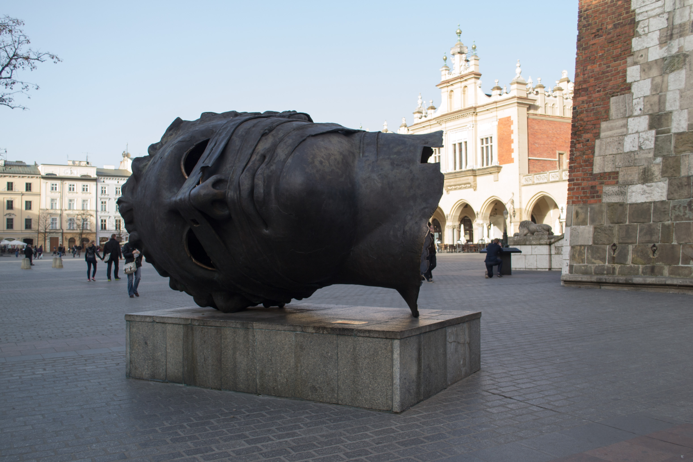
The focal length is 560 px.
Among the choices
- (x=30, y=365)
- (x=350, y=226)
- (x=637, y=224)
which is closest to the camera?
(x=350, y=226)

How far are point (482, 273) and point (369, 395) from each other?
53.6ft

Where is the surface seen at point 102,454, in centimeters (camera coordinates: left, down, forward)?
(144, 132, 332)

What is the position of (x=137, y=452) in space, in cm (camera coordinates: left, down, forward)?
(124, 131, 334)

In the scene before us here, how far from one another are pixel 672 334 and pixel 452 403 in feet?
13.6

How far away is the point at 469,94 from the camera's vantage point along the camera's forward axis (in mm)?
44469

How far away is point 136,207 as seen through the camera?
492 centimetres

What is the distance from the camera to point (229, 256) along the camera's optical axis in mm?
4387

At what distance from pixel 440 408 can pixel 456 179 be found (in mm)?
42502

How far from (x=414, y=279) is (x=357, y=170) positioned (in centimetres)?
92

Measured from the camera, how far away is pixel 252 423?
3836 millimetres

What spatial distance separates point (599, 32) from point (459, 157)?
3318 centimetres

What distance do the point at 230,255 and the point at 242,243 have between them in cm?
21

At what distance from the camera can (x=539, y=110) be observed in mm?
42219

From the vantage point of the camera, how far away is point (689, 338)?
6652 millimetres

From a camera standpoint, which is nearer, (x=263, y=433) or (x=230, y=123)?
(x=263, y=433)

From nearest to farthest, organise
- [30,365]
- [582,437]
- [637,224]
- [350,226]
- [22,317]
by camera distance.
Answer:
[582,437] < [350,226] < [30,365] < [22,317] < [637,224]

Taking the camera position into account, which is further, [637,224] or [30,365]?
[637,224]

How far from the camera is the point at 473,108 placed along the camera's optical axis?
43594mm

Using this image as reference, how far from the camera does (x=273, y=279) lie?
4.42 metres

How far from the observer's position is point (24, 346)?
697cm

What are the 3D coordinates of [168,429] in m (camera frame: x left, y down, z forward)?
(1.18, 1.32, 3.73)

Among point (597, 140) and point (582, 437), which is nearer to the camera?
point (582, 437)
